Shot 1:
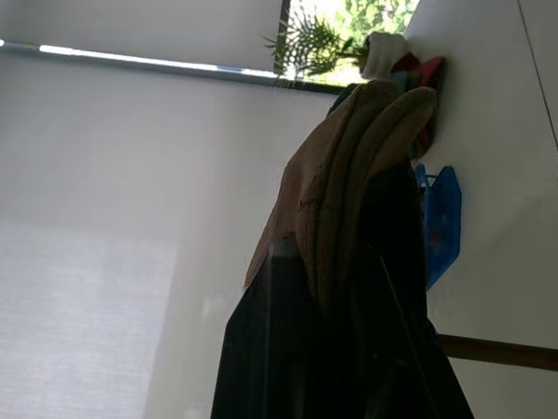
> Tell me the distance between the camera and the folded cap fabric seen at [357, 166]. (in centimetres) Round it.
8
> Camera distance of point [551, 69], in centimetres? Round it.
35
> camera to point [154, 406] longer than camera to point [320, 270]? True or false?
true
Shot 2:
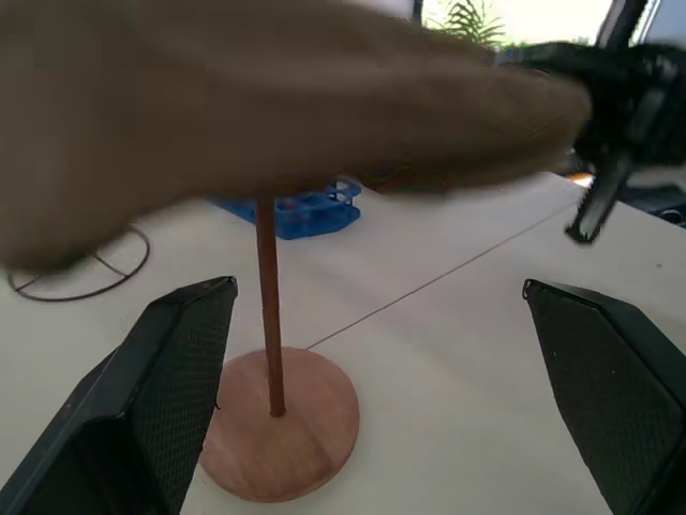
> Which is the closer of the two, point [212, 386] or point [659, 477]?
point [659, 477]
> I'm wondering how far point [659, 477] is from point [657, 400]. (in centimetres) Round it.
1
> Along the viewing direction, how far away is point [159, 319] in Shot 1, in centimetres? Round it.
74
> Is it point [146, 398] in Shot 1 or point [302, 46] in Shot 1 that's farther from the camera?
point [302, 46] in Shot 1
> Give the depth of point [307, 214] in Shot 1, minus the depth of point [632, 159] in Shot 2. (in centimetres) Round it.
-11
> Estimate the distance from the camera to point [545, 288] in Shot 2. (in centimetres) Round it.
10
